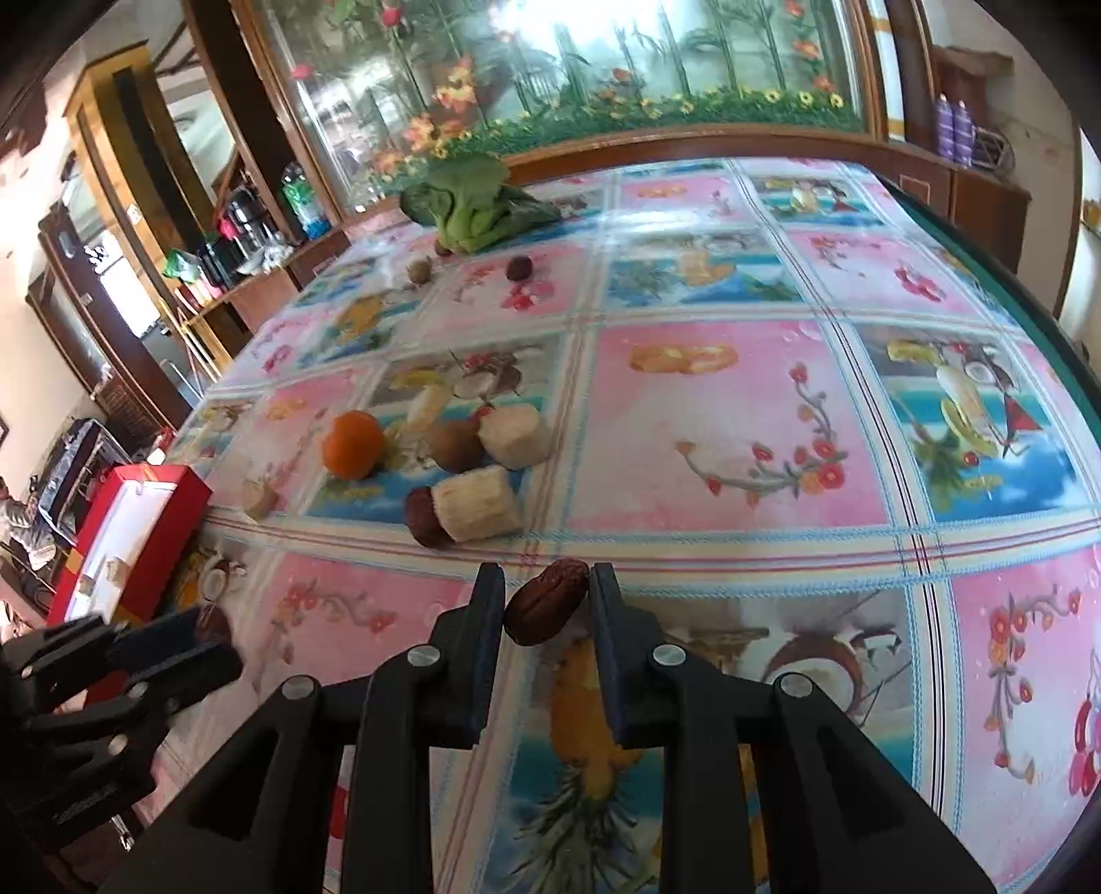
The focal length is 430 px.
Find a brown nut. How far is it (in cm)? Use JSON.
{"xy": [544, 603], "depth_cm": 11.3}
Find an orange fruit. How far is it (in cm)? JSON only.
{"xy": [353, 448], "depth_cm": 17.9}
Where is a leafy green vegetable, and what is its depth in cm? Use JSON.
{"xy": [464, 197], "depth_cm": 32.9}
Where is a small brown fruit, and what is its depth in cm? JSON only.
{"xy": [453, 442], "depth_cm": 16.8}
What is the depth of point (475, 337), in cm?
25.2
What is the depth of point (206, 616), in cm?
12.1
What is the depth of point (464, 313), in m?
0.282
